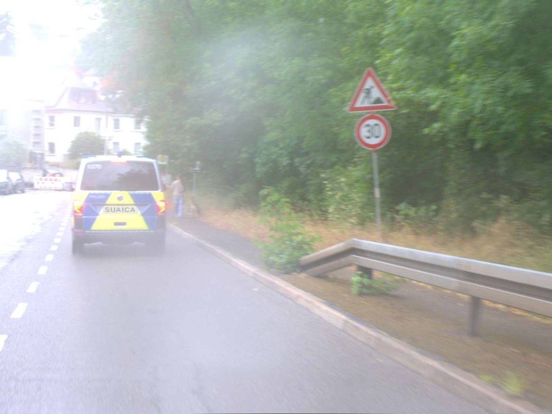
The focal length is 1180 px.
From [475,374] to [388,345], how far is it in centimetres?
199

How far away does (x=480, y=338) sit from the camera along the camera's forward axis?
1019 centimetres

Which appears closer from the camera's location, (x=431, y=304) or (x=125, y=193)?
(x=431, y=304)

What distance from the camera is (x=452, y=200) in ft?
70.9

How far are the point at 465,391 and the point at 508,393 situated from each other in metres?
0.49

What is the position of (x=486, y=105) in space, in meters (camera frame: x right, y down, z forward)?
(2.38, -1.15, 13.34)

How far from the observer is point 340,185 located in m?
29.0

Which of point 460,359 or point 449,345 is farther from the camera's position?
point 449,345

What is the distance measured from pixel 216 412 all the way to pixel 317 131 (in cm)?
2109

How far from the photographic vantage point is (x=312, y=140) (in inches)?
1287

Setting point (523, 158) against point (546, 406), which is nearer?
point (546, 406)

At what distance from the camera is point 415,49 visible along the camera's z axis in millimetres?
16579

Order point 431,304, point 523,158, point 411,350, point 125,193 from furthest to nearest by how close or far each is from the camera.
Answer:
point 125,193 > point 523,158 > point 431,304 > point 411,350

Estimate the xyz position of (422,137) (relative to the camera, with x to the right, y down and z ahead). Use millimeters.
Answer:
(2757, -1291, 22195)

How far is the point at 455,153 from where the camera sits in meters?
21.0

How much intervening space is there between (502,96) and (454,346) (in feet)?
14.5

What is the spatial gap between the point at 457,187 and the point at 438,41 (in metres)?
4.98

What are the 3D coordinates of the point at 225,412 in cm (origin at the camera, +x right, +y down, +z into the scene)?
(-34, 135, 781)

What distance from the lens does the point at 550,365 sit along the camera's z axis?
866 cm

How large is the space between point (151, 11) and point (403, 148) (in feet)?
74.7

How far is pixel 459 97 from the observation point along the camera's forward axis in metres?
14.1

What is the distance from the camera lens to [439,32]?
16.5 metres

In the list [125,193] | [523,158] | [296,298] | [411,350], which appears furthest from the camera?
[125,193]
